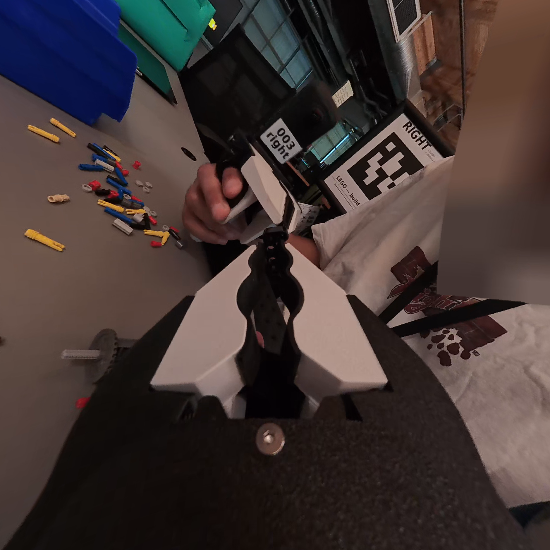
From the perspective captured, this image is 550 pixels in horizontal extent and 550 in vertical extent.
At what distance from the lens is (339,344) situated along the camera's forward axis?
0.248 feet

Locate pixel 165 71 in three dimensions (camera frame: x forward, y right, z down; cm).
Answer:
(79.5, -37.1, -68.7)

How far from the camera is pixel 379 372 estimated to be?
0.067m

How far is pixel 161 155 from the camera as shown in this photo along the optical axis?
1.266 ft

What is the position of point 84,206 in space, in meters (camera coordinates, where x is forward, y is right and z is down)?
(0.207, -0.168, -0.060)

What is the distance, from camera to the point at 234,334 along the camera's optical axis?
78 mm

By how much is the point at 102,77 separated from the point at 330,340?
0.355 m

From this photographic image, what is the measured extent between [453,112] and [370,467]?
17.995ft

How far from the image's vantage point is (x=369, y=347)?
7.5cm

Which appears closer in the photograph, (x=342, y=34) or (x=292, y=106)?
(x=292, y=106)

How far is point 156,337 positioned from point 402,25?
175.60 inches

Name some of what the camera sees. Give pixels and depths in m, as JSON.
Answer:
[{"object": "long black holed beam", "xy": [268, 310], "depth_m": 0.294}, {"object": "axle", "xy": [96, 354], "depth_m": 0.131}, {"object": "bench", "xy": [93, 285], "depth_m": 0.170}]

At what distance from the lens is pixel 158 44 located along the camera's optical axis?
0.898 meters

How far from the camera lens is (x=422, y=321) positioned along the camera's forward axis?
27.6cm

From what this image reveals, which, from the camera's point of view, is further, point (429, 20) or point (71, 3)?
point (429, 20)

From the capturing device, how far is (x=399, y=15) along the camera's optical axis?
2.796 m

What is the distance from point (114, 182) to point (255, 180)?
18.2 cm

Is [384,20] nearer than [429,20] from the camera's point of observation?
Yes
